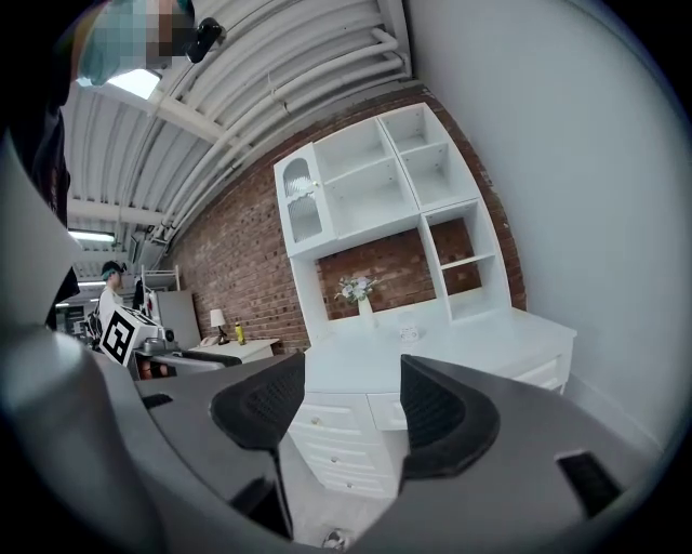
<question>Let me know the depth of the spot at (403, 287).</question>
<answer>About 100.3 centimetres</answer>
<question>Let me know the depth of the spot at (253, 186).</question>
<answer>About 141.4 centimetres</answer>
<question>Let me know the depth of the spot at (454, 152).</question>
<answer>About 60.0 centimetres</answer>
